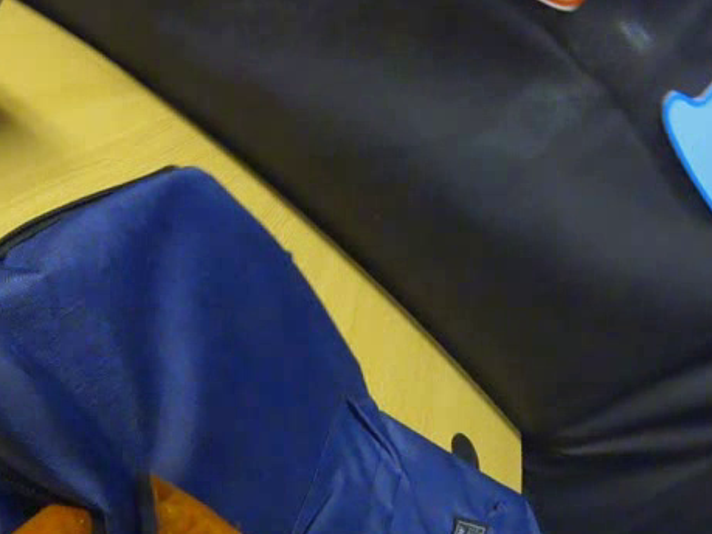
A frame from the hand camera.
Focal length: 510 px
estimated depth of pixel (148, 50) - 46.8 centimeters
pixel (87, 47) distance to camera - 46.7 centimeters
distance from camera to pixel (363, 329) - 45.9 centimeters
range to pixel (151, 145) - 43.4 centimeters
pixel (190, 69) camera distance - 47.9 centimeters
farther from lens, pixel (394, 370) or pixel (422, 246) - pixel (422, 246)
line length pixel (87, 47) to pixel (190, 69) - 13.6 centimeters
